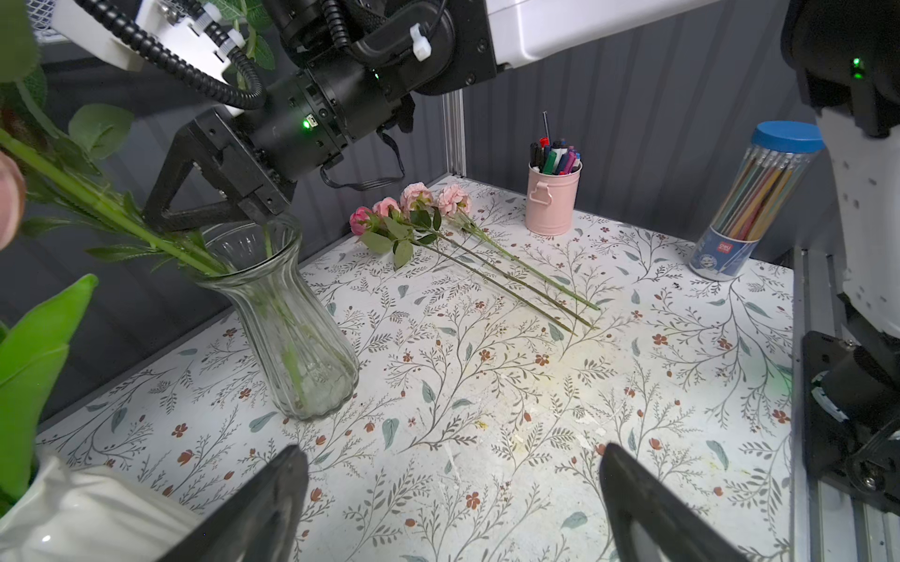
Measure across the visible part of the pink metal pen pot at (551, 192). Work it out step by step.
Physical size: about 10.9 cm
Opposite edges: (547, 235), (554, 175)
Apparent size = sqrt((554 - 547)^2 + (235 - 175)^2) = 60 px
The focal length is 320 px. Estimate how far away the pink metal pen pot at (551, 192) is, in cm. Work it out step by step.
Distance = focal length * physical size / apparent size = 320 * 10.9 / 60 = 58.1 cm
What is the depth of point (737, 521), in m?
0.282
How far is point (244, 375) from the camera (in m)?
0.429
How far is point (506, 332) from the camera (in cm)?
45.2
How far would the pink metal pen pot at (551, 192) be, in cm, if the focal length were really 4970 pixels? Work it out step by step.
Distance = focal length * physical size / apparent size = 4970 * 10.9 / 60 = 902.9 cm
